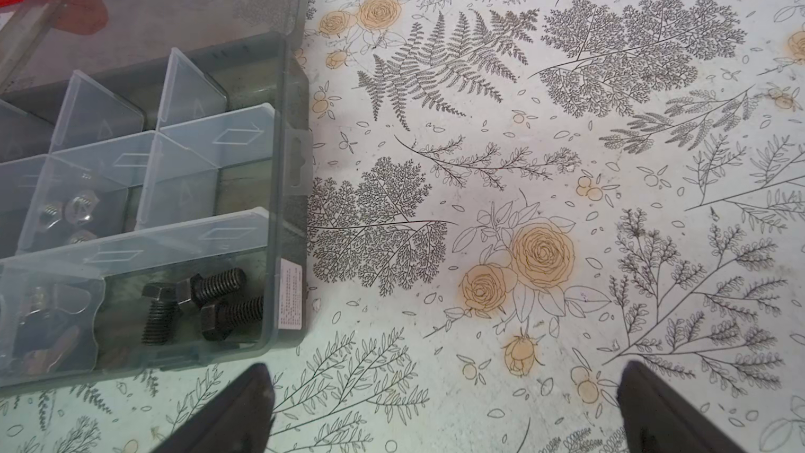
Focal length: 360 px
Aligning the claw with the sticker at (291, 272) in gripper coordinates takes 3 in left and 2 in down.
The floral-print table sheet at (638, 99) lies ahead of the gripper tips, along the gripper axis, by 7 in.
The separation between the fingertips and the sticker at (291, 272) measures 6 in.
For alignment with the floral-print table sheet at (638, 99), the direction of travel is right.
